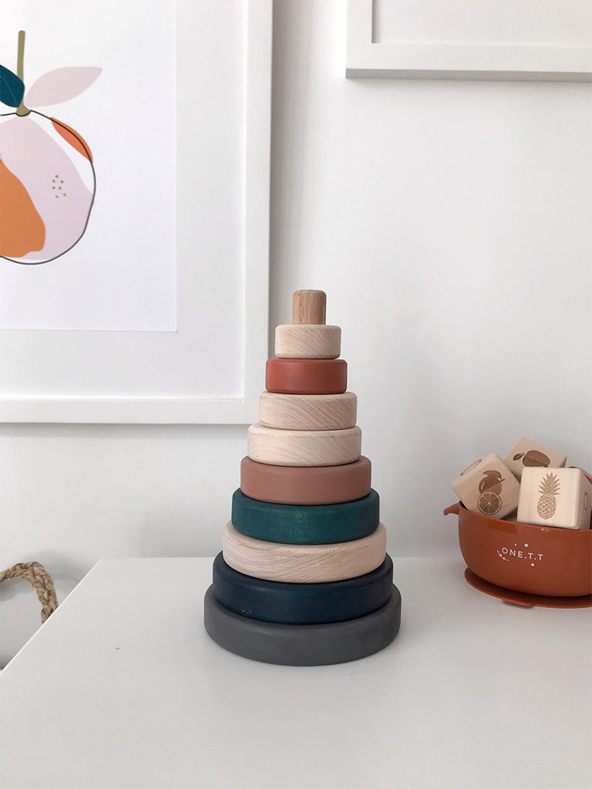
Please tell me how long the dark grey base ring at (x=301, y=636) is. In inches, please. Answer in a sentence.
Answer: The physical length of the dark grey base ring at (x=301, y=636) comes to roughly 3.8 in.
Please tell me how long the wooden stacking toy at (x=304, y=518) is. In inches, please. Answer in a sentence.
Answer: The physical length of the wooden stacking toy at (x=304, y=518) comes to roughly 7.9 in.
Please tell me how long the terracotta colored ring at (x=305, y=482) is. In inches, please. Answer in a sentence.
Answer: The physical length of the terracotta colored ring at (x=305, y=482) comes to roughly 2.8 in.
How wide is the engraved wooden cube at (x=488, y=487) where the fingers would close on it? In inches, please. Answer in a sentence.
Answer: The engraved wooden cube at (x=488, y=487) measures 1.6 in across.
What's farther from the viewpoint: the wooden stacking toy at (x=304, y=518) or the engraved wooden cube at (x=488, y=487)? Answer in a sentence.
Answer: When the wooden stacking toy at (x=304, y=518) and the engraved wooden cube at (x=488, y=487) are compared by camera distance, the farther is the engraved wooden cube.
